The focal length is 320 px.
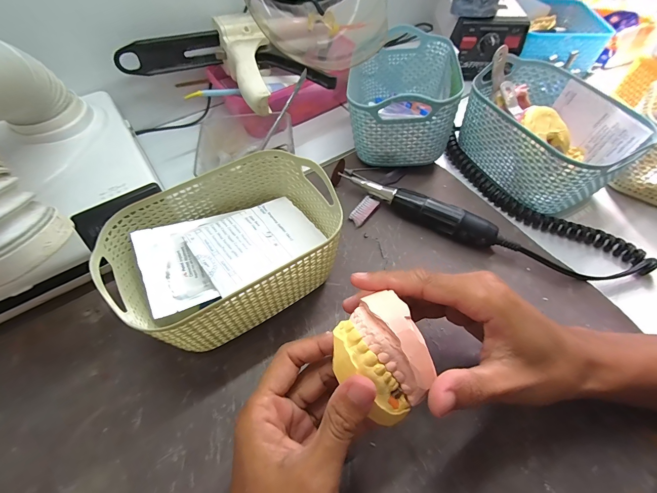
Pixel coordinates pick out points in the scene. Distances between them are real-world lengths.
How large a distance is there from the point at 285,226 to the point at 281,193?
0.137ft

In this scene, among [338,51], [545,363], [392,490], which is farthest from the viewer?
[338,51]

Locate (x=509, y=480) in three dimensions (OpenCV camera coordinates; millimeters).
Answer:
(125, 162, 220)

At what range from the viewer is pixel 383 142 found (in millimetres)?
342

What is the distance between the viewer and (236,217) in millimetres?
291

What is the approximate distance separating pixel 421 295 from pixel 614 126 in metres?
0.312

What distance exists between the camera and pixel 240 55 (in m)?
0.356

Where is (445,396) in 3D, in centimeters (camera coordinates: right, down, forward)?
(6.0, 7.6, 16.2)

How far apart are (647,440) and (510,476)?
0.356 feet

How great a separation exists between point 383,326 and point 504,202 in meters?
0.255

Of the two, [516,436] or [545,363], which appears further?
[516,436]

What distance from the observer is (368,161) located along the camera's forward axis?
1.221ft

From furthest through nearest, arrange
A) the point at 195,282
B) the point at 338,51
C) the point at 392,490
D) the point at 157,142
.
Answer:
the point at 338,51, the point at 157,142, the point at 195,282, the point at 392,490

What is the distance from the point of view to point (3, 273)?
7.05 inches

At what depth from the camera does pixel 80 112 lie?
0.316m

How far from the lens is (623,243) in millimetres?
315

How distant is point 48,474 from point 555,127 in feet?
1.739

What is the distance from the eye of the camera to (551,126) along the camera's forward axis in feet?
1.097

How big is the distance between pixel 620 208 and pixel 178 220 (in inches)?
18.36

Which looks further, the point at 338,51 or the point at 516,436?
the point at 338,51

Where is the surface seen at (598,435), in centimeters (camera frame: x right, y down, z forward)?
(20.0, 14.0, 23.5)

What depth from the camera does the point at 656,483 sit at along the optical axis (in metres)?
0.221

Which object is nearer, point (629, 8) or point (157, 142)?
point (157, 142)
